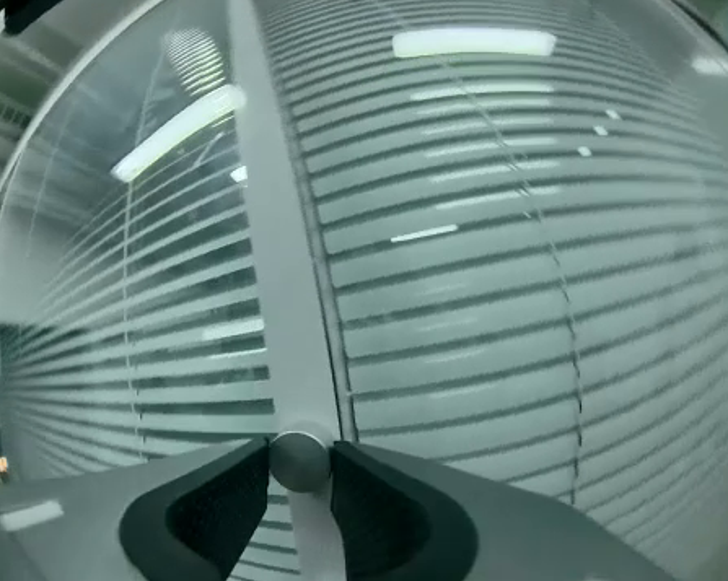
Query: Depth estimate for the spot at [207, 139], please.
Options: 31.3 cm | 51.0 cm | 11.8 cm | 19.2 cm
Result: 19.2 cm
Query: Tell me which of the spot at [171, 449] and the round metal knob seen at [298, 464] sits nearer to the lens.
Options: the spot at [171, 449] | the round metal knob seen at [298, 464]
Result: the round metal knob seen at [298, 464]
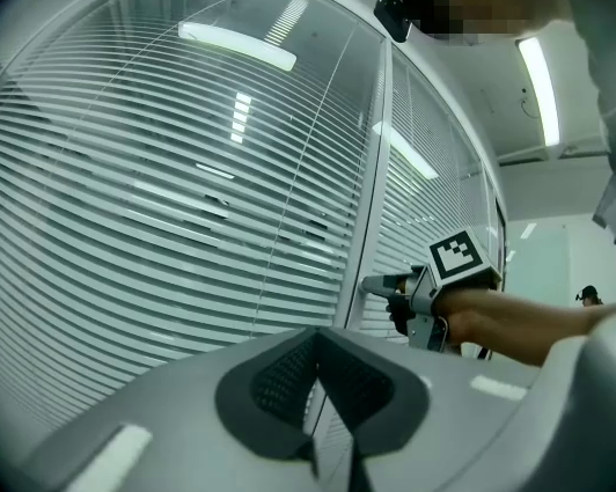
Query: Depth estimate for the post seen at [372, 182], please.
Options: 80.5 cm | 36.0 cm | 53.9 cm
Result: 36.0 cm
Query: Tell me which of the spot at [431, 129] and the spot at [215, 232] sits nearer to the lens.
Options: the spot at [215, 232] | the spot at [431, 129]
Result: the spot at [215, 232]
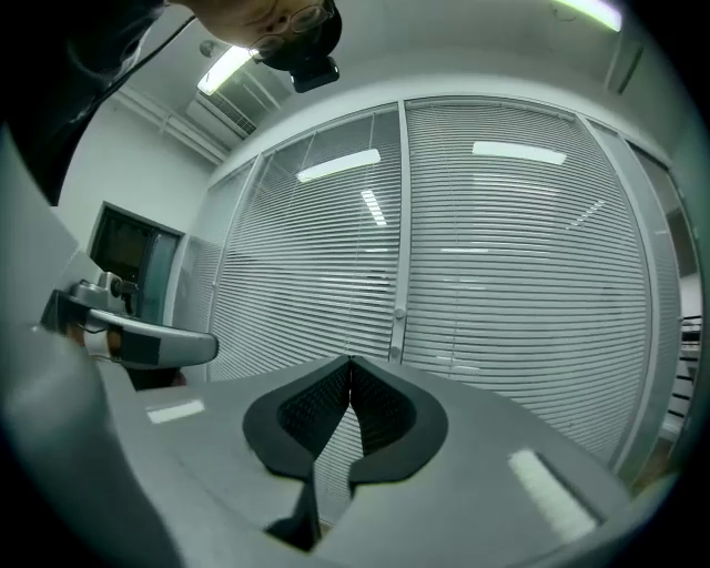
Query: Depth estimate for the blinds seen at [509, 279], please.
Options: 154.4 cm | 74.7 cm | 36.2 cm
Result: 36.2 cm
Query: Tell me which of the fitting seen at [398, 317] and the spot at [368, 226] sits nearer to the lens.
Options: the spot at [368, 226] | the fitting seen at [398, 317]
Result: the fitting seen at [398, 317]
